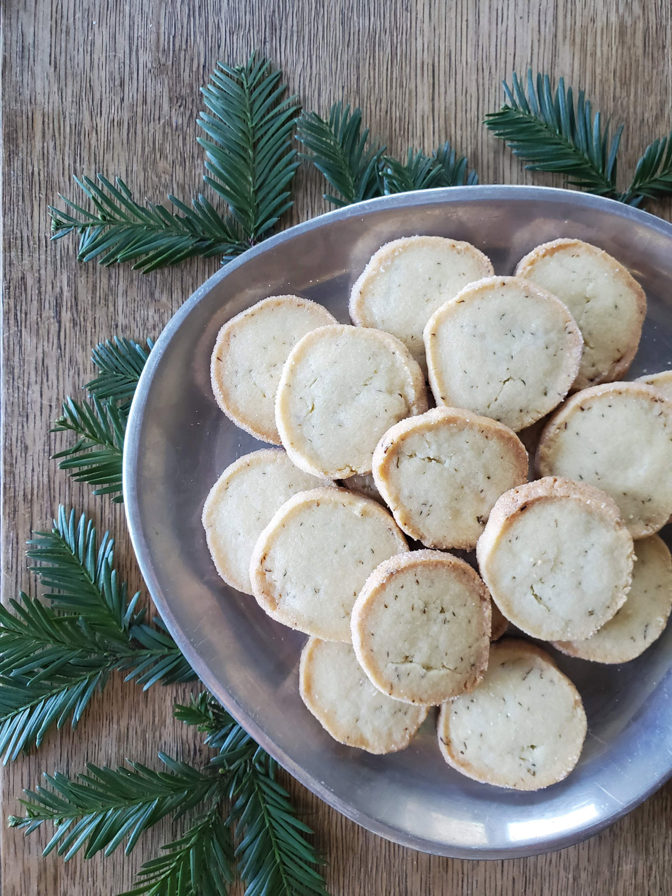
Query: Need depth of the spot at 615,398 from the camera. In cm, please.
Result: 29.5 centimeters
Query: Now find how far the spot at 472,326 is from the evergreen sprig seen at 229,173. In cm, please.
Result: 10.4 centimeters
Query: The spot at 615,398 to the shortbread cookie seen at 556,559, how far, in cm?
Result: 5.5 centimeters
Query: Taking depth into account, what's the distance between the spot at 318,598 and the spot at 277,306, in cm?
Result: 9.9 centimeters
Query: Camera-to-evergreen sprig seen at 229,173 range, in cm?
Result: 32.5 centimeters
Query: How far away from the viewer does the spot at 277,306 sit, in cm?
Result: 31.3 centimeters
Query: Is the shortbread cookie seen at 556,559 at less than 20 centimeters from the camera?
Result: No
